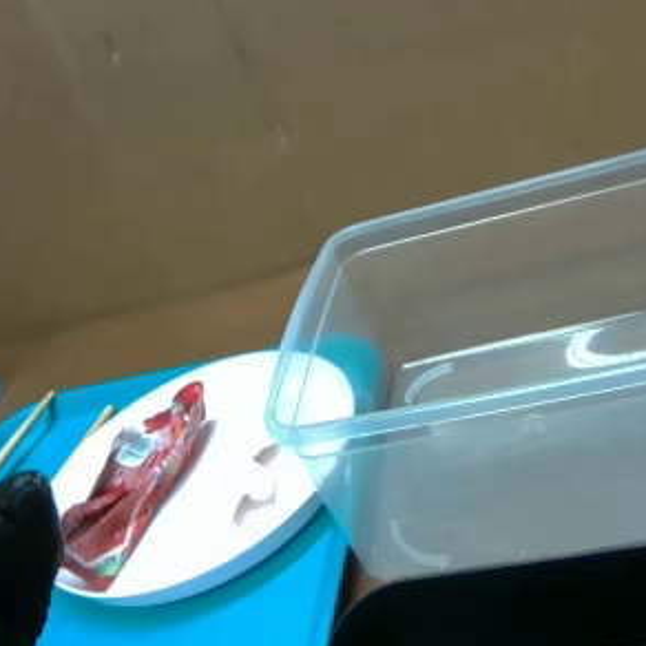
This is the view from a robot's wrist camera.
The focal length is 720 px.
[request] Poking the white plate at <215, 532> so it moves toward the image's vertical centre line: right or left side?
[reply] Left
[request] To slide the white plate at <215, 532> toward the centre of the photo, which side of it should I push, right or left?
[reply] Left
